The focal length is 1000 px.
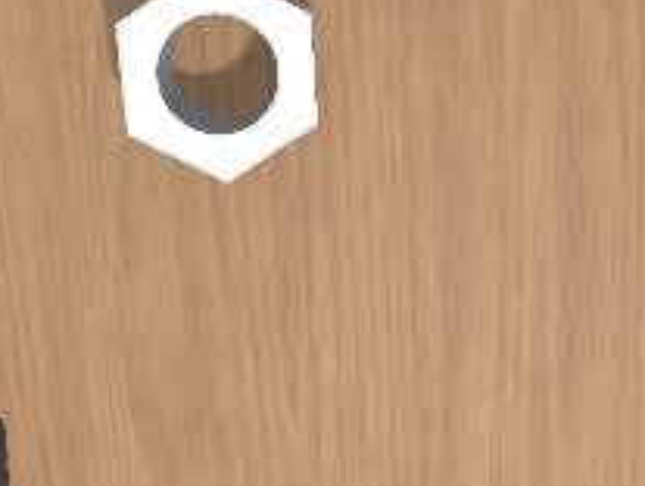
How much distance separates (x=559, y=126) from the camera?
225mm

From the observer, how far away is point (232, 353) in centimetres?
24.2

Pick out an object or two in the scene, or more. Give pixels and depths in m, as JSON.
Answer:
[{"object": "nut", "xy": [166, 101], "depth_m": 0.206}]

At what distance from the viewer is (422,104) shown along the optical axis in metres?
0.224

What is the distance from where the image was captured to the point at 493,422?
24.6 centimetres

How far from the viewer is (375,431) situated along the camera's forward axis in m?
0.247

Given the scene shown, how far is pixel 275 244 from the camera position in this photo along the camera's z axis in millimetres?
234
